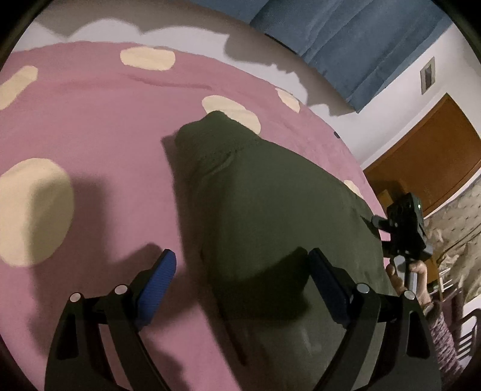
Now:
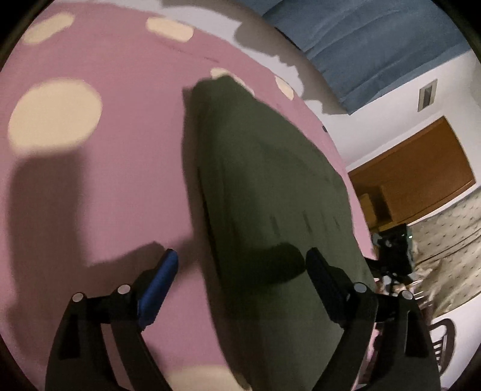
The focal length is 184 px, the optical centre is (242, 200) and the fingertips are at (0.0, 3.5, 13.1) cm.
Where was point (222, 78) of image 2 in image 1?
[210, 115]
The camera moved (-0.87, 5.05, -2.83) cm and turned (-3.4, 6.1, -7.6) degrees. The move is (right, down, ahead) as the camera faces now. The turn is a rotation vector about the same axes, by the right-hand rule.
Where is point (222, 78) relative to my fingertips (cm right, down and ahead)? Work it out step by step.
Same point in image 1: (210, 115)
Lens distortion: too large to triangulate
Depth ≈ 17.3 cm
Right of the camera ≈ -2.3 cm
Down from the camera ≈ -13.8 cm
From the fingertips = (right, down, depth) - fingertips = (-2.3, -13.8, 17.3) - (0.0, 3.5, 13.1) = (-2.3, -17.3, 4.2) cm
Between the fingers? no
